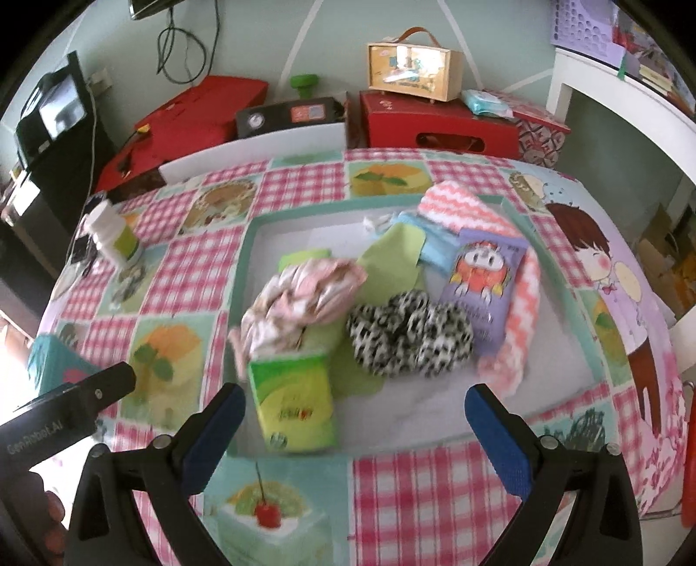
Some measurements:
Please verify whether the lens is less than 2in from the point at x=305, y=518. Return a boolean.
False
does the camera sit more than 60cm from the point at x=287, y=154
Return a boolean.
False
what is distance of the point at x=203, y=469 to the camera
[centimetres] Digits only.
6.3
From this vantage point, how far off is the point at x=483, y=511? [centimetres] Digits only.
13.2
